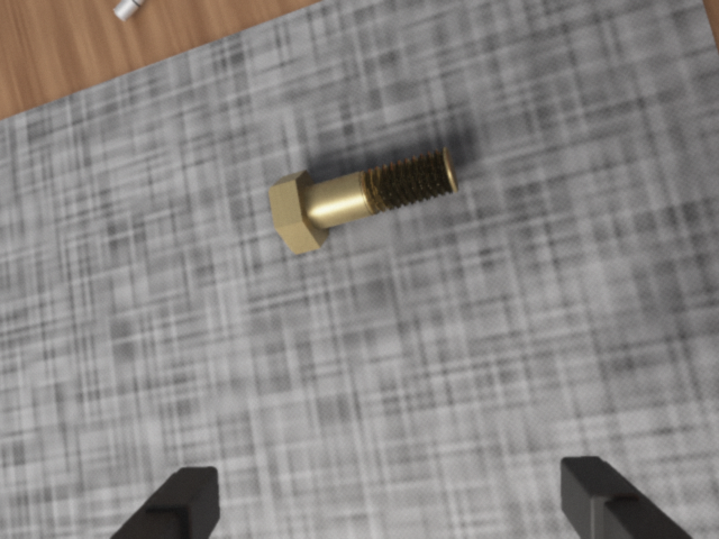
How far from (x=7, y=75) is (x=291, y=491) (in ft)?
0.751

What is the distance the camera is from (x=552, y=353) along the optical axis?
192mm

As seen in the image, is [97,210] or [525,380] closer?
[525,380]

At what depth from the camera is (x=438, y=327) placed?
20.4 centimetres

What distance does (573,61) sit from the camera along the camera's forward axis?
0.655ft

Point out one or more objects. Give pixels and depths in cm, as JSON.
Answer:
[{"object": "bolt", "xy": [354, 197], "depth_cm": 19.7}]

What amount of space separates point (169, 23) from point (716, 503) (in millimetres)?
265

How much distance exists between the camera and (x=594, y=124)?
19.5 cm

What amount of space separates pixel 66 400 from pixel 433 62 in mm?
197

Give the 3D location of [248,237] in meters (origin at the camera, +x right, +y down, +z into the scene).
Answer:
(-0.042, -0.012, 0.230)

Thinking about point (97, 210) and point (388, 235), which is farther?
point (97, 210)

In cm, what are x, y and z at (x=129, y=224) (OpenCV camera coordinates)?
(-9.4, -1.9, 24.8)

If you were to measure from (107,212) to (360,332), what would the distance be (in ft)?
0.399

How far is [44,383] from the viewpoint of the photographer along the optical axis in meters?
0.252

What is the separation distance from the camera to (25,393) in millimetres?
255

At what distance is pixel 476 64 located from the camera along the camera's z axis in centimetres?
21.0

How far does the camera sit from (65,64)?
27.1 centimetres
